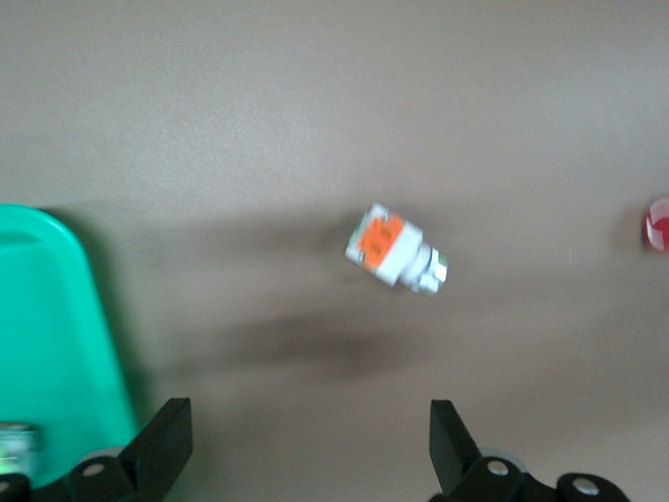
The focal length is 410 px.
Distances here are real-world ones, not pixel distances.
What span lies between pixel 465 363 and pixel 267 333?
6.07 inches

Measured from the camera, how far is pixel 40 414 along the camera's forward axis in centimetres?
26.6

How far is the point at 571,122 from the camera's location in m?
0.30

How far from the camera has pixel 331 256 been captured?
0.28 metres

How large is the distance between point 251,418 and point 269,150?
0.623ft

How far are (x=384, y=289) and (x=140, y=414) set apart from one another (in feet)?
0.63

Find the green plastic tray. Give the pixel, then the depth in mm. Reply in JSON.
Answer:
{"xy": [46, 345], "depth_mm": 260}

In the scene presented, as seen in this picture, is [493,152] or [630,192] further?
[630,192]

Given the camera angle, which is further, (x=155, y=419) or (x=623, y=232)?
(x=623, y=232)

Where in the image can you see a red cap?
(655, 224)

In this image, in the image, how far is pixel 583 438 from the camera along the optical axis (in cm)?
34.3

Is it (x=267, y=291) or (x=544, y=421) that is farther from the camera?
(x=544, y=421)

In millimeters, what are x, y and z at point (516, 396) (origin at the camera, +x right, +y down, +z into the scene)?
(145, 114, 326)

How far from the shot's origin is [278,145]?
26.5 centimetres

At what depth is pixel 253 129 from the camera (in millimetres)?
261

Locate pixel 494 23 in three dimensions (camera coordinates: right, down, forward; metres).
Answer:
(0.107, -0.159, 0.274)

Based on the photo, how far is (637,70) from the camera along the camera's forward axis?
29.7 centimetres

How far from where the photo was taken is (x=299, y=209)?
27.4cm

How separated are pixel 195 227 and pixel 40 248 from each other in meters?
0.10
